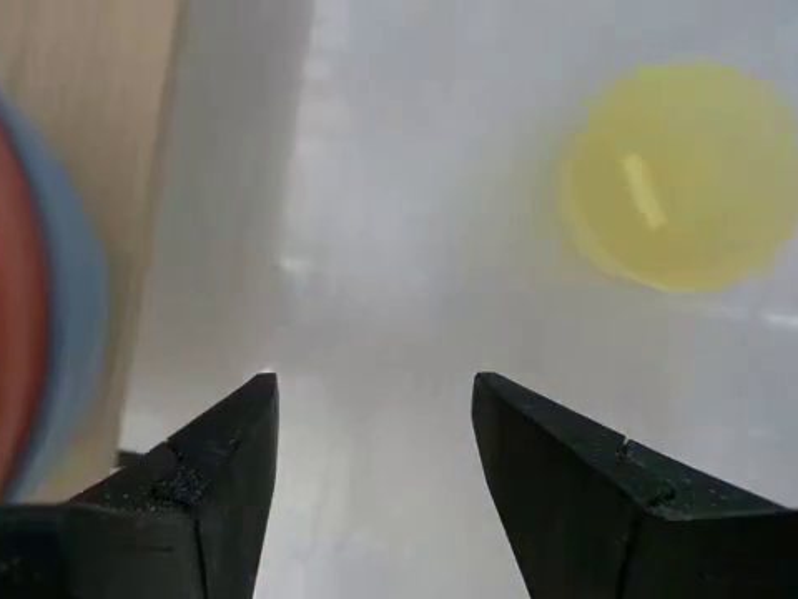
To face the yellow bowl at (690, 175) head-on, the hand should translate 0.205 metres to the right and 0.020 metres up.
In the pointing direction, the distance still to close between the jaws and the yellow bowl is 0.229 metres.
